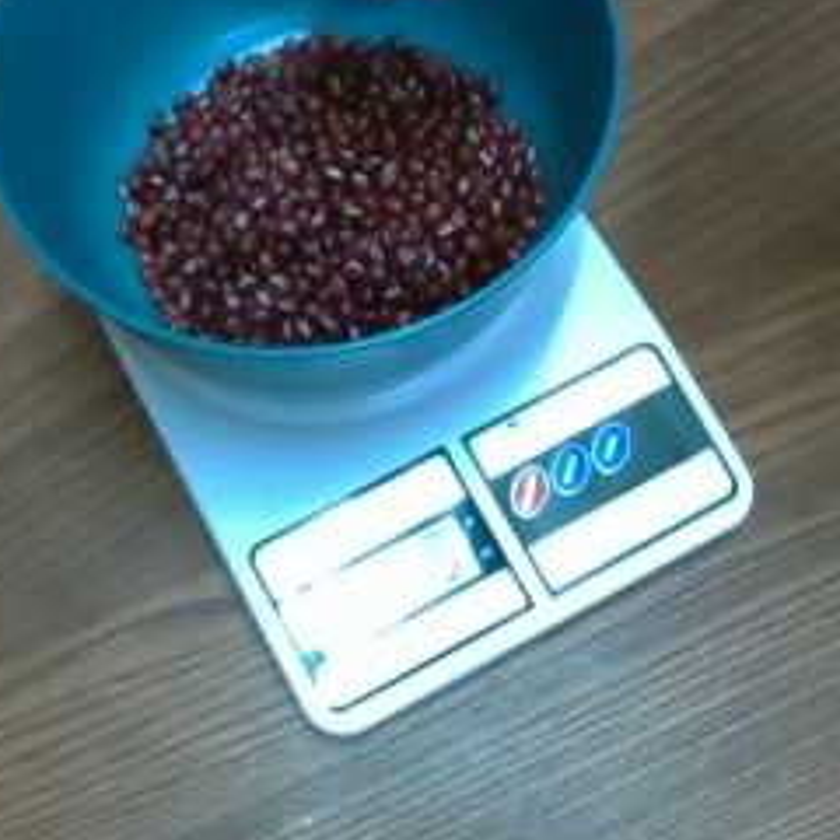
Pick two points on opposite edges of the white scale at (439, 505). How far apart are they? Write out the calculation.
Physical size ≈ 15.1 cm
Opposite edges: (216, 536), (648, 314)
Size in pixels = sqrt((648 - 216)^2 + (536 - 314)^2) = 486 px
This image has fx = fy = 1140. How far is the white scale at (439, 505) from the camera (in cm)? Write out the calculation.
Depth = focal length * physical size / size in pixels = 1140 * 15.1 / 486 = 35.4 cm
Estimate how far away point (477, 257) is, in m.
0.326
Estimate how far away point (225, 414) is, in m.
0.348
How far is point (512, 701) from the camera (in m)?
0.347
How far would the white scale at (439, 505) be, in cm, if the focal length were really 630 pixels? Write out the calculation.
Depth = focal length * physical size / size in pixels = 630 * 15.1 / 486 = 19.6 cm
